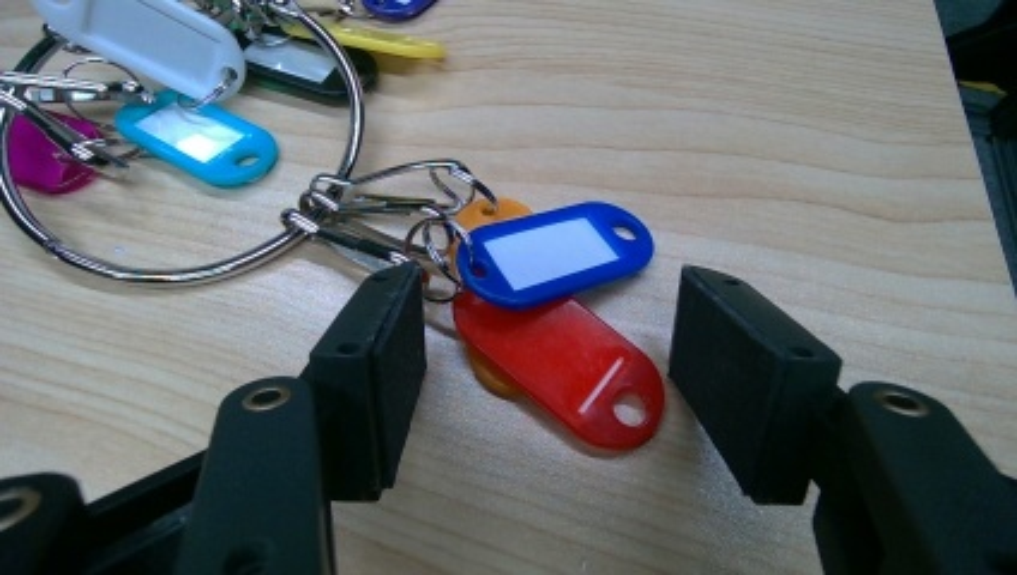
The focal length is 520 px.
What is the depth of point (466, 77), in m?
0.15
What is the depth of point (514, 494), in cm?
9.7
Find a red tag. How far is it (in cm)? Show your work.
Location: (548, 348)
Edges: (471, 293), (656, 425)
Size in pixels = √((656 - 471)² + (425 - 293)²) = 227 px
True size ≈ 4.6 cm
Distance = focal length · true size / size in pixels = 520 · 4.6 / 227 = 10.5 cm
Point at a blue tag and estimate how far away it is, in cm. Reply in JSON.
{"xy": [548, 255], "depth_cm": 11.4}
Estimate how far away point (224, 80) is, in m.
0.14
